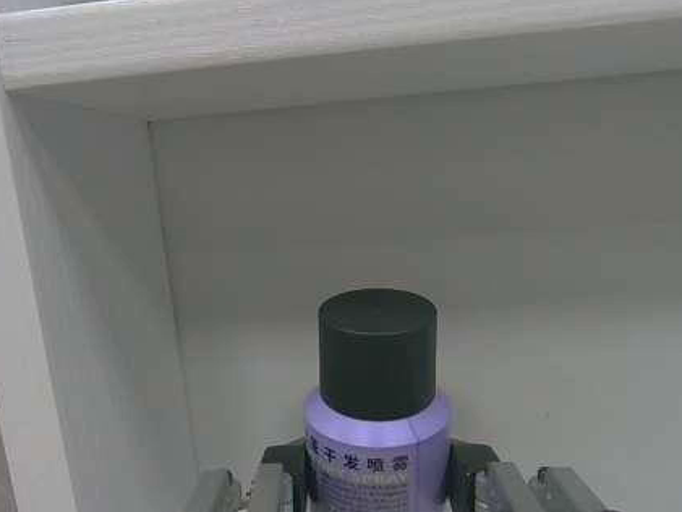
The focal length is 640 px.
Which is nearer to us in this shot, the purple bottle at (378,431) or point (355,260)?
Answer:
the purple bottle at (378,431)
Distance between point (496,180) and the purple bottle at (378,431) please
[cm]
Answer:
Straight line: 11.1 centimetres.
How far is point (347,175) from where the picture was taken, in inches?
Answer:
Depth: 9.5 inches.
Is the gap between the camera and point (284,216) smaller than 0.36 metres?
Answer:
yes
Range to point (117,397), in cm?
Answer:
Approximately 19.6 centimetres.
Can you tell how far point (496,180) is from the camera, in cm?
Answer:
Its depth is about 23.7 centimetres.
